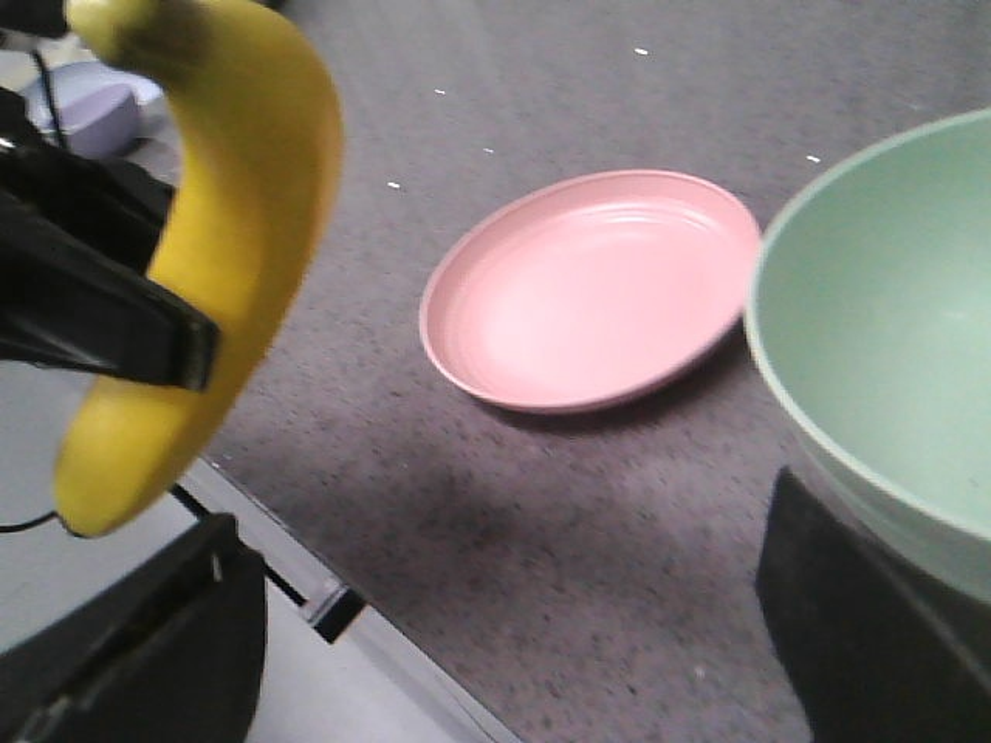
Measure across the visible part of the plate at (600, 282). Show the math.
Real size: about 19.0 cm
Opposite edges: (429, 357), (756, 226)
Size in pixels = sqrt((756 - 429)^2 + (357 - 226)^2) = 352 px
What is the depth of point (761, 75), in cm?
57.6
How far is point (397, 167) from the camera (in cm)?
67.0
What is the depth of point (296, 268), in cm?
20.8
